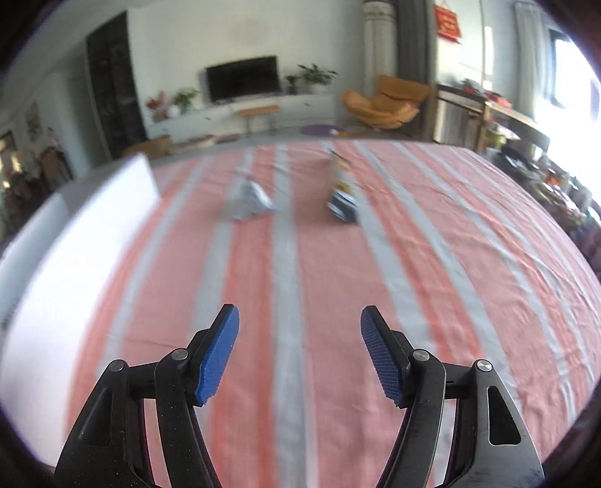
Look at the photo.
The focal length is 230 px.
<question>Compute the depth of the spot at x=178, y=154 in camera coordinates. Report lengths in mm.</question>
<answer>2239mm</answer>
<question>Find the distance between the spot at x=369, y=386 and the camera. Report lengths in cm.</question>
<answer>14.0cm</answer>
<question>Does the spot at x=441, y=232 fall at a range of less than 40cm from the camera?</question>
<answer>Yes</answer>
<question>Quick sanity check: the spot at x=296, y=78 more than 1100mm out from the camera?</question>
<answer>Yes</answer>
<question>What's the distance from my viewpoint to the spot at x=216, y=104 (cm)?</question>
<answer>235.9cm</answer>
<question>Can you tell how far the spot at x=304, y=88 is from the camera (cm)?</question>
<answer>232.7cm</answer>
